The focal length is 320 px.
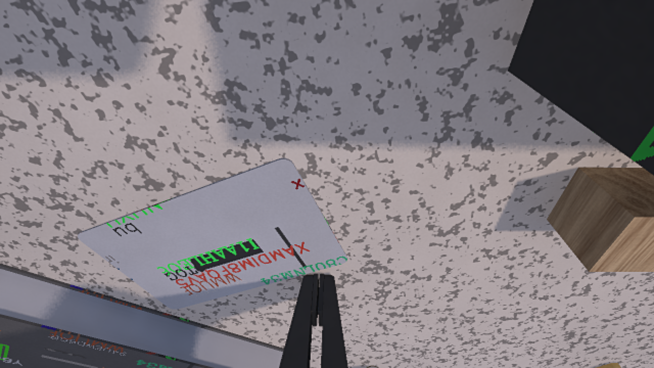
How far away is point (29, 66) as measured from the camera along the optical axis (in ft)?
0.260

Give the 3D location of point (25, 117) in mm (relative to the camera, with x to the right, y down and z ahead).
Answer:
(-83, -18, 87)

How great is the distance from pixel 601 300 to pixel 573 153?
96mm

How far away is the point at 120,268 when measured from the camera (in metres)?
0.126

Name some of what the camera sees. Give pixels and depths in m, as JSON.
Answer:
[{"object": "cube", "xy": [608, 219], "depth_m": 0.091}, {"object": "card", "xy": [222, 237], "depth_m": 0.117}]

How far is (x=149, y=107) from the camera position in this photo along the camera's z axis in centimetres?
8.7

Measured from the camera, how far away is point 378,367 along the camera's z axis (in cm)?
18.6

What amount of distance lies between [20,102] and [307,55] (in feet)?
0.254

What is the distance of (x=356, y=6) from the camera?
0.238 ft

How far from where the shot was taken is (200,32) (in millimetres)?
75

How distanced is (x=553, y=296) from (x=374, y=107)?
0.130 metres

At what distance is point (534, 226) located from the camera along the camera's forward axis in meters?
0.118

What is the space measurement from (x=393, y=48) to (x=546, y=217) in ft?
0.280

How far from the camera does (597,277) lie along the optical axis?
13.8 cm

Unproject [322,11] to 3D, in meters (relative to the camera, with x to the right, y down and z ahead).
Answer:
(-0.001, -0.039, 0.073)
